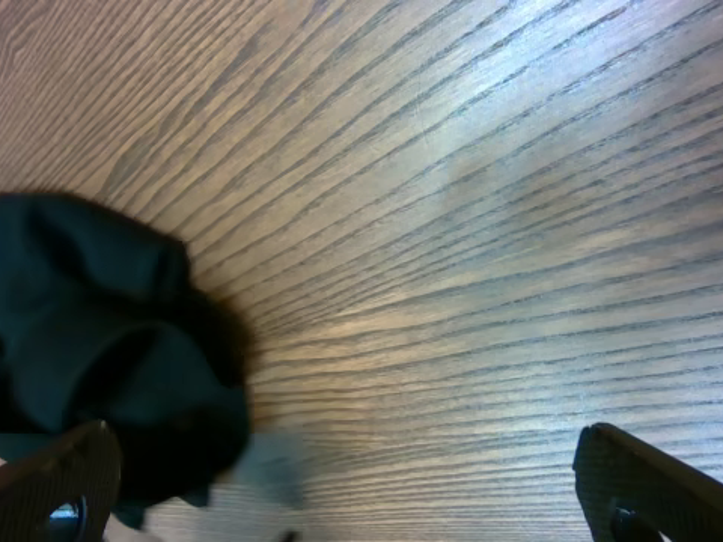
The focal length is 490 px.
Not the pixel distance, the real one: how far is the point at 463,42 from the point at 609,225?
Roughly 7.5cm.

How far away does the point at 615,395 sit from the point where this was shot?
Roughly 17.7cm.

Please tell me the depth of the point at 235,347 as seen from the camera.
Roughly 26.9cm.

